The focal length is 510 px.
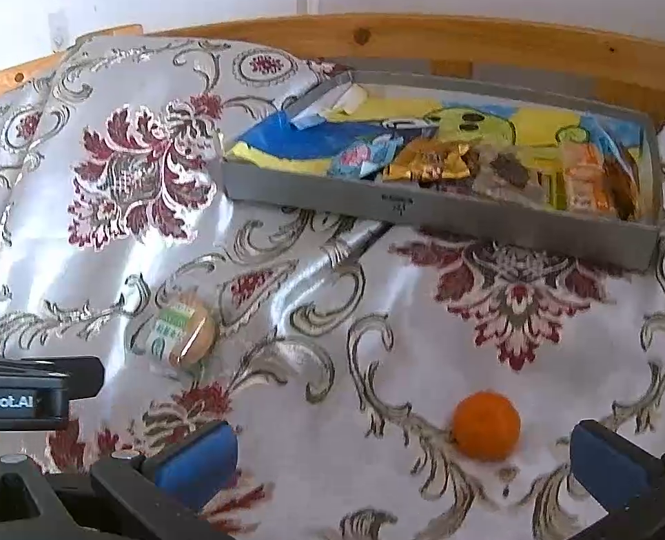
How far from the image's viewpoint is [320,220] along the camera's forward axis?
1.399 feet

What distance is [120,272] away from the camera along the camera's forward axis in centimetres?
38.9

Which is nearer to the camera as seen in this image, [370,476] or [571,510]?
[571,510]

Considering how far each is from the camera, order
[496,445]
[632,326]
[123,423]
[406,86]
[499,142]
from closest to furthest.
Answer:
[496,445], [632,326], [123,423], [499,142], [406,86]

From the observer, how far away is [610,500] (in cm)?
9.2

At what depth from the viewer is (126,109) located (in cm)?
48.3

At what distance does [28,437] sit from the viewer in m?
0.276

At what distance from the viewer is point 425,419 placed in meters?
0.284

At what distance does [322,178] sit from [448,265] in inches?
4.67

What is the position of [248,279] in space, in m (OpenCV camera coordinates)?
(-0.060, 0.006, 0.367)

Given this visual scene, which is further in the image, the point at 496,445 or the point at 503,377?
the point at 503,377

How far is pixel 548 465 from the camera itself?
9.57 inches

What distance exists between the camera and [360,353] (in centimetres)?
31.4

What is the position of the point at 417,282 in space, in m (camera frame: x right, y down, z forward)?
(0.056, 0.008, 0.338)

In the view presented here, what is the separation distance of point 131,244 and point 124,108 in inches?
6.72

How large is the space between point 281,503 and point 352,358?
100 mm

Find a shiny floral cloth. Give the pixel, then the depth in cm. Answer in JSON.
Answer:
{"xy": [467, 322], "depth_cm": 31.7}

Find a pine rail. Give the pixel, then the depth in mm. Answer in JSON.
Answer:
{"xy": [522, 47], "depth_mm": 501}

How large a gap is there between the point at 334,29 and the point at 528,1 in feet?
0.776
